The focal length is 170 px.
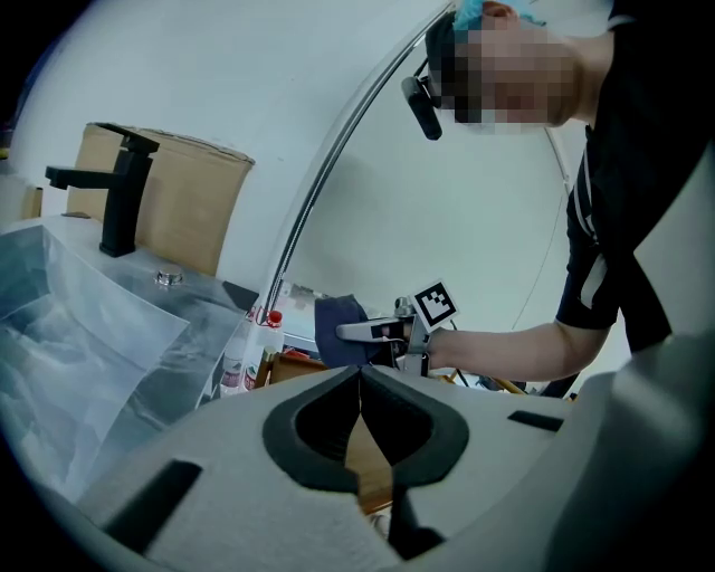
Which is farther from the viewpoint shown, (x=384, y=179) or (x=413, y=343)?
(x=384, y=179)

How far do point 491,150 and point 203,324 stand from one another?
1119mm

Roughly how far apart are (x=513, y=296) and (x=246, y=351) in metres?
1.469

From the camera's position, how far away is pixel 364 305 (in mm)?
611

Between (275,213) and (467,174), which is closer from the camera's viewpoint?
(275,213)

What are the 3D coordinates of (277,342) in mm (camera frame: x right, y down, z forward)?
(-213, 156, 407)

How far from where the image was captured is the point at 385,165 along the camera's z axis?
47.3 centimetres

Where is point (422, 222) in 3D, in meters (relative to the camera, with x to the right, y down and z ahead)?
(0.233, -0.219, 0.571)

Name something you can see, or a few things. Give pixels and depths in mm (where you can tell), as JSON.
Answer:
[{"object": "black tap", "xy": [123, 190]}, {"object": "shelf", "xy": [292, 366], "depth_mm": 322}, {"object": "cloth", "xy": [337, 331], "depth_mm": 264}, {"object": "plastic bottle", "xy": [264, 335], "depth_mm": 374}]

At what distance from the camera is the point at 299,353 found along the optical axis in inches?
26.98

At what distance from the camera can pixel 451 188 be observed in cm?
55.8

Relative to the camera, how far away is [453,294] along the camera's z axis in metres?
0.728

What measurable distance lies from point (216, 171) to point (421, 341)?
0.425 meters

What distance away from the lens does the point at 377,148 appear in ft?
1.464

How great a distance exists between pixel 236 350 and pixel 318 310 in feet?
0.658

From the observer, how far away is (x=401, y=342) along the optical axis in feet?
0.848

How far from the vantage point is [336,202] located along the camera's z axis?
1.555ft
